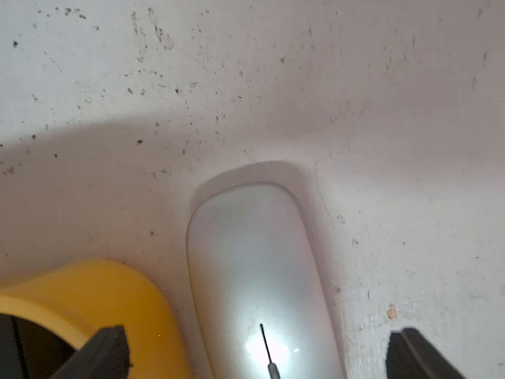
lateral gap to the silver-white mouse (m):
left: 0.002
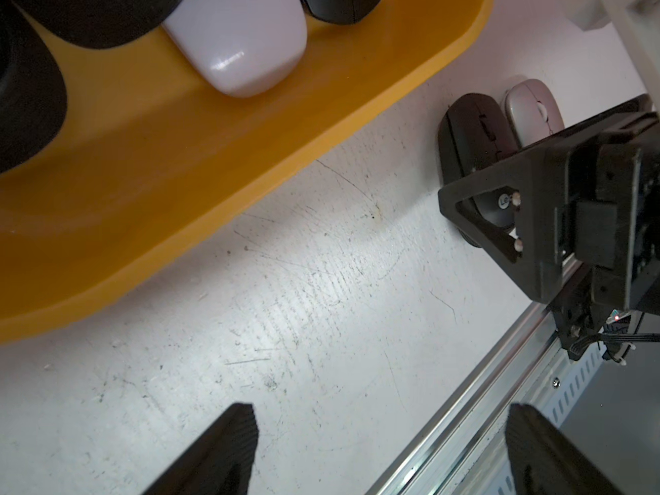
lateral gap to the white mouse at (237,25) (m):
left: 0.056
